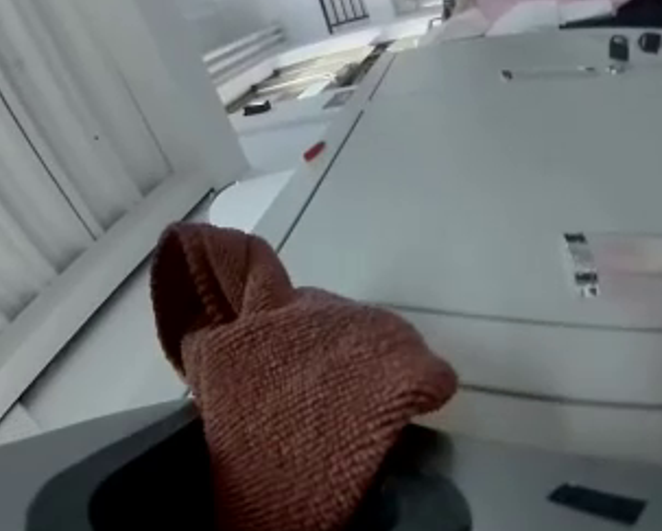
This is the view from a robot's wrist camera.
Question: At what distance from the camera does the surface at (381,326) appear?
a. 41 millimetres
b. 89 millimetres
Answer: b

Question: Give an estimate of the distance between the surface at (64,195) and the surface at (278,370).
a. 618 millimetres
b. 1217 millimetres
Answer: b

Question: How far off is the surface at (416,326) from whoever took this picture?
a. 413 millimetres
b. 238 millimetres
c. 137 millimetres
Answer: c

Question: Which one's further back, the surface at (278,370) or the surface at (114,243)?
a. the surface at (278,370)
b. the surface at (114,243)
Answer: b

Question: I'd like to know which is nearer the camera: the surface at (64,195) or the surface at (289,497).
a. the surface at (64,195)
b. the surface at (289,497)
Answer: b

Question: What's the depth to the surface at (81,182)?
a. 490 millimetres
b. 925 millimetres
c. 3296 millimetres
d. 1746 millimetres
Answer: b

Question: How far is the surface at (114,243) from the surface at (289,497)?
a. 1674 millimetres
b. 1151 millimetres
Answer: b

